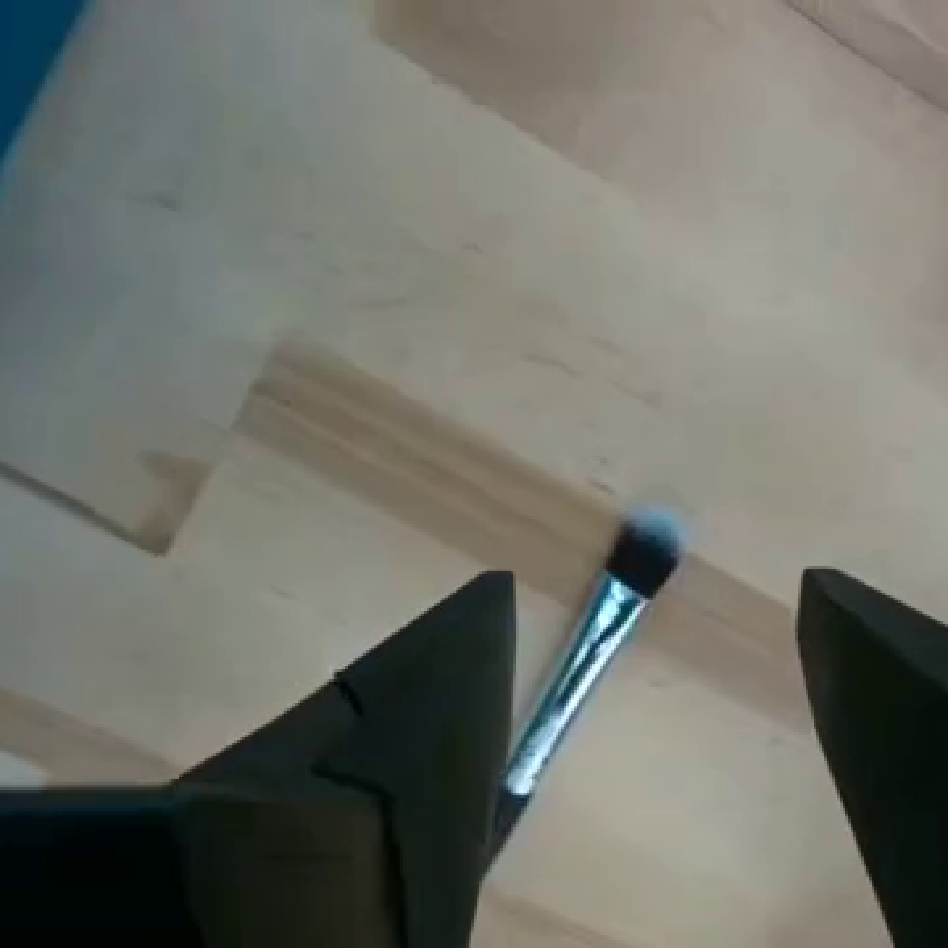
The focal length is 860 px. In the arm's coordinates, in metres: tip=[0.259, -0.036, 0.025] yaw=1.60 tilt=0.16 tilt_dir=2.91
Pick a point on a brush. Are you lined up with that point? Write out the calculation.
Brush: at (643, 556)
Going straight down, the gripper lands at: (649, 531)
Gap right in the picture ≈ -0.001 m
Gap up in the picture ≈ -0.005 m
Picture right, in the arm's axes = (cos(yaw), sin(yaw)) = (cos(1.60), sin(1.60)) = (-0.029, 1.000)
Picture up, in the arm's axes = (-sin(yaw), cos(yaw)) = (-1.000, -0.029)
Move = gap right × picture right + gap up × picture up = -0.001 × (-0.029, 1.000) + (-0.005) × (-1.000, -0.029) = (0.005, -0.001) m
Target = tip + move = (0.259, -0.036) + (0.005, -0.001) = (0.264, -0.037) m
Length of the move = √(0.005² + (-0.001)²) = 0.005 m
Lined up (within 0.02 m)? 0.005 < 0.02, so yes
